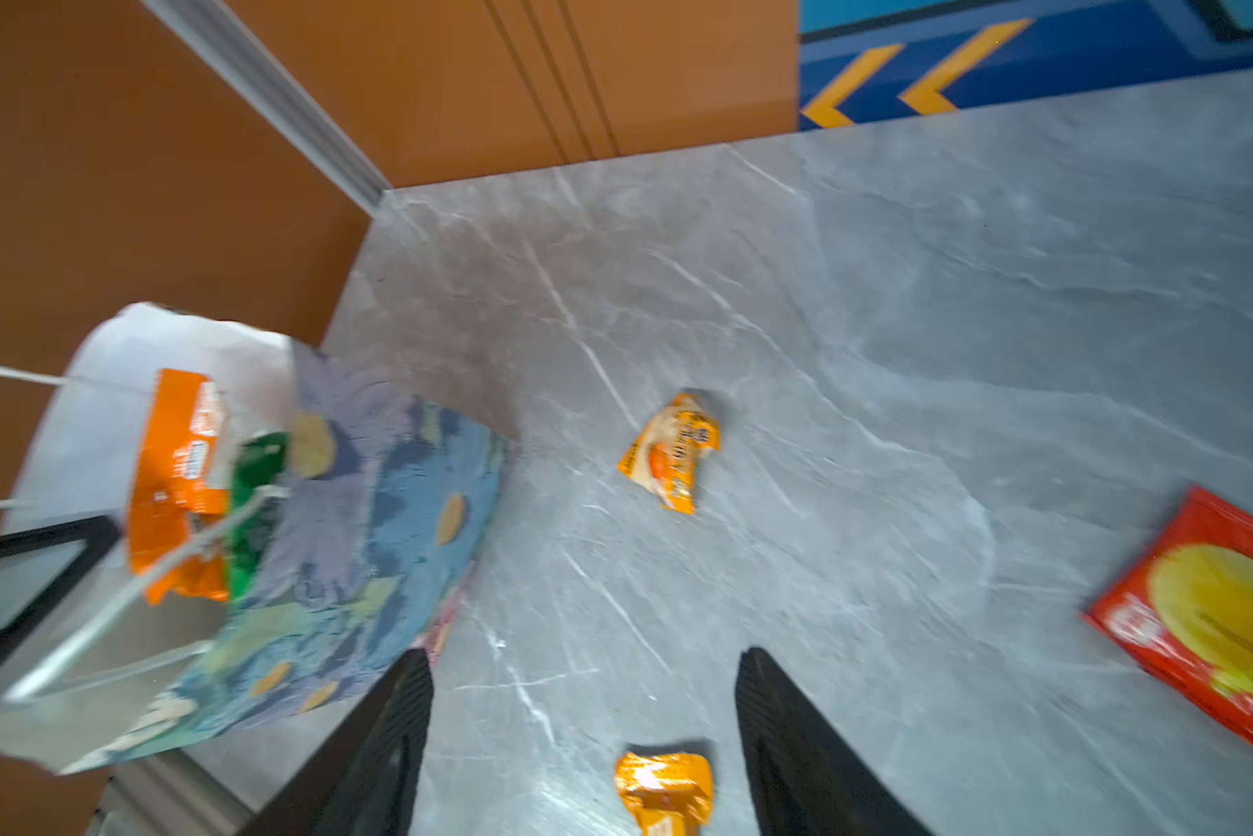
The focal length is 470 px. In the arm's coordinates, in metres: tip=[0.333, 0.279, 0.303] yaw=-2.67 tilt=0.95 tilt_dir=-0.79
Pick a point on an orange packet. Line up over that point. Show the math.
Orange packet: pixel (679, 437)
Spot straight below the gripper: (743, 646)
Offset right in the picture ≈ -0.029 m
Offset up in the picture ≈ 0.143 m
Picture right, in the arm's axes = (cos(yaw), sin(yaw)) = (cos(-2.67), sin(-2.67)) = (-0.891, -0.454)
Picture up, in the arm's axes = (-sin(yaw), cos(yaw)) = (0.454, -0.891)
Move = offset right × picture right + offset up × picture up = -0.029 × (-0.891, -0.454) + 0.143 × (0.454, -0.891) = (0.091, -0.114) m
New position = tip + move = (0.333, 0.279) + (0.091, -0.114) = (0.424, 0.165) m
Length of the move = √(0.091² + (-0.114)²) = 0.146 m
Already lined up (within 0.02 m)? 0.146 ≥ 0.02, so no
